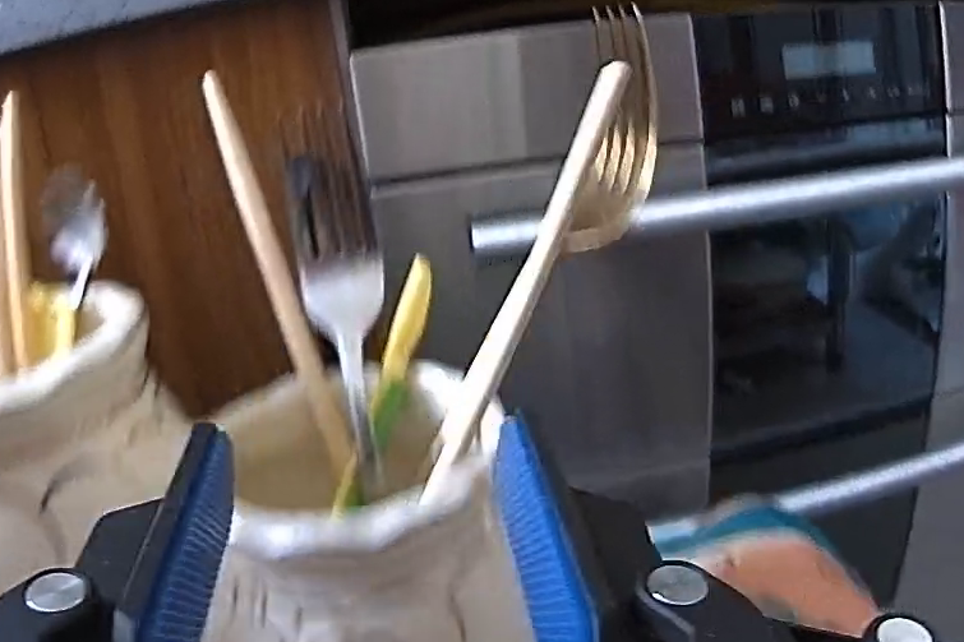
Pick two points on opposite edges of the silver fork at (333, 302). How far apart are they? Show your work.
Physical size ≈ 2.2 cm
Opposite edges: (305, 307), (383, 296)
Apparent size = √((383 − 305)² + (307 − 296)²) = 79 px
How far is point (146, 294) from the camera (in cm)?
46.7
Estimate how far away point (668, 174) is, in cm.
43.8
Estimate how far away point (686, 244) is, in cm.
44.7
